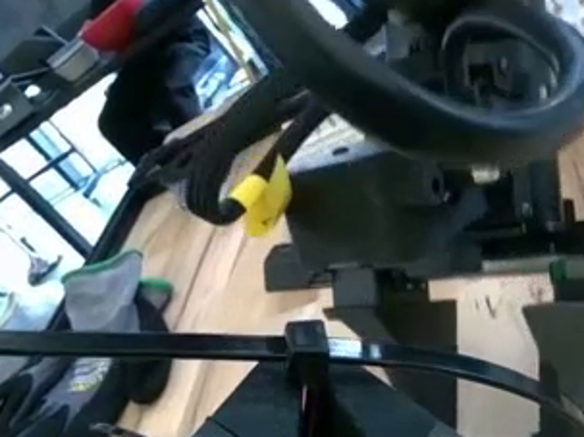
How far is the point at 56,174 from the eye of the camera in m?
3.597

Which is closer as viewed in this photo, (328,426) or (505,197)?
(328,426)

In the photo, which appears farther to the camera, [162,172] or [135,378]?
[162,172]

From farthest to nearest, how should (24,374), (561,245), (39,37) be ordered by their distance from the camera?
(39,37)
(24,374)
(561,245)

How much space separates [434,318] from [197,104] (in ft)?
7.769

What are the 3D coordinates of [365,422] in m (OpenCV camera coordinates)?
(0.009, 0.024, 0.073)

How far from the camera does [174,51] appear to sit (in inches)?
95.54

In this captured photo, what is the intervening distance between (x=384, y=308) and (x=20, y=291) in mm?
3409

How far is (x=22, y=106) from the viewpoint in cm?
216.4

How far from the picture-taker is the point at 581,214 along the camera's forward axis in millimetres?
314

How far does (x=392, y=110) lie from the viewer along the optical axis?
86 mm

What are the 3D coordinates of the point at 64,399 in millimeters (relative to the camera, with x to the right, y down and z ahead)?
(-162, 128, 424)

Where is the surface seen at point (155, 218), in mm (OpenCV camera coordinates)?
(-145, 0, 651)

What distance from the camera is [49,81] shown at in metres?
2.138

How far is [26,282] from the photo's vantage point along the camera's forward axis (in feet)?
10.799

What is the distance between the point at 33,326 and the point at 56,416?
8.596ft

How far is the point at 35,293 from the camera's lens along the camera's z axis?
3.089 metres

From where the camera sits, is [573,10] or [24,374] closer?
[573,10]

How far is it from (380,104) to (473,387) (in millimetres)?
215

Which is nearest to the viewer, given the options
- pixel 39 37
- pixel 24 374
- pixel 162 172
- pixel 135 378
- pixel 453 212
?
pixel 453 212

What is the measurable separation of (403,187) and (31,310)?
3097mm

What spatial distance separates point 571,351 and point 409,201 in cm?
7.7

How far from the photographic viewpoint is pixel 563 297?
0.622ft
